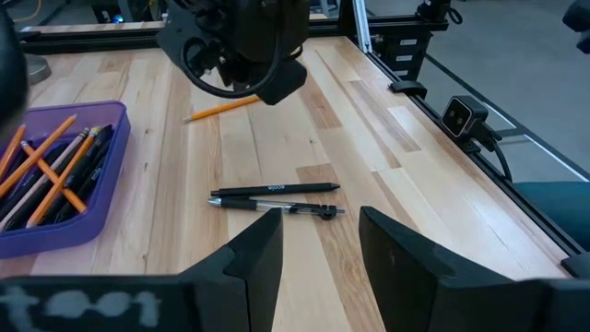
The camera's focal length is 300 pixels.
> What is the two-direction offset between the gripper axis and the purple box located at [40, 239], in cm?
left by 24 and down by 9
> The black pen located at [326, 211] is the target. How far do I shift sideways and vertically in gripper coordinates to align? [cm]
right by 2 and down by 9
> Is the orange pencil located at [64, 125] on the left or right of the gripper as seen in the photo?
left
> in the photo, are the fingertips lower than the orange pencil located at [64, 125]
Yep
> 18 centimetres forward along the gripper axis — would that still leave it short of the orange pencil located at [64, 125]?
Yep
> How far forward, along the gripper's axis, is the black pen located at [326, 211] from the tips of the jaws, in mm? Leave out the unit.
182
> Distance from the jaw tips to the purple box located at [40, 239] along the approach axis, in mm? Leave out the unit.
127
